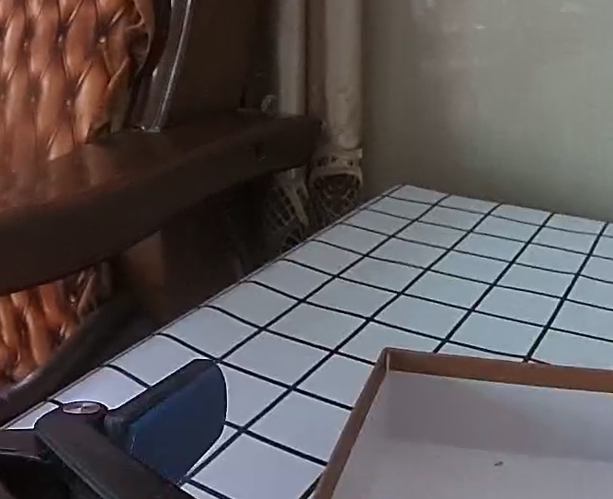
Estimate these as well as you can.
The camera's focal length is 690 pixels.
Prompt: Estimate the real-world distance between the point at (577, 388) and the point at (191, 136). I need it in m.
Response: 0.348 m.

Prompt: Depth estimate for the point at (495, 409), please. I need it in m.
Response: 0.268 m.

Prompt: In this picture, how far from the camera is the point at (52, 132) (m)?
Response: 0.566 m.

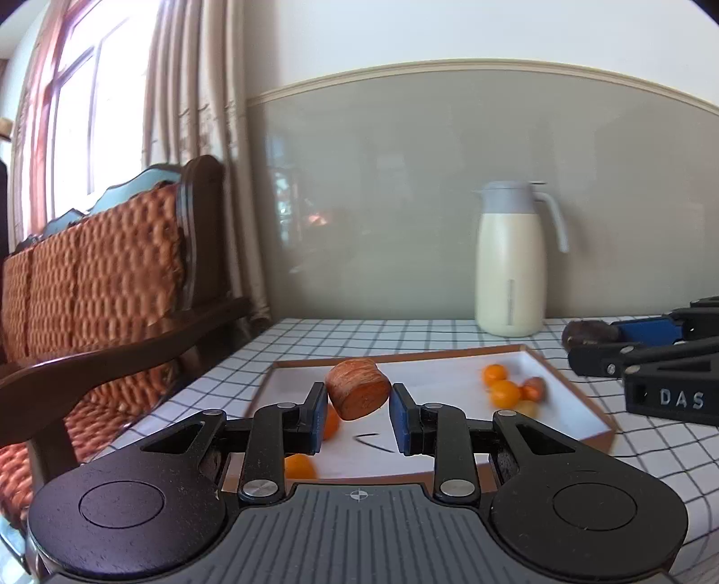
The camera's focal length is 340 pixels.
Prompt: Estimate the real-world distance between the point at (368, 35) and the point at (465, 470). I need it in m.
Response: 0.879 m.

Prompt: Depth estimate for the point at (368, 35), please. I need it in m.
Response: 0.607 m.

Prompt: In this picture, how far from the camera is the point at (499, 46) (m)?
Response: 0.540 m.

